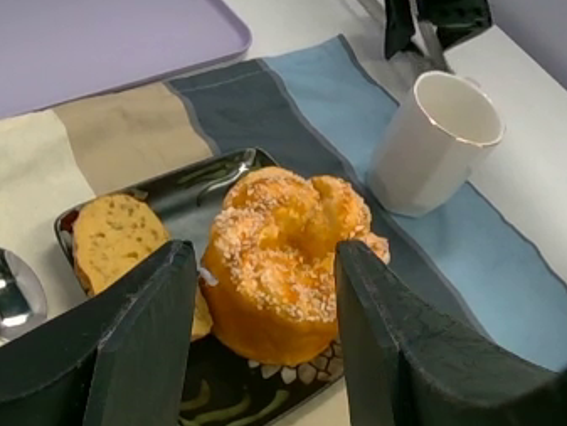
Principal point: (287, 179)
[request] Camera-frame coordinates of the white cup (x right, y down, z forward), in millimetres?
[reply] (107, -8, 532)
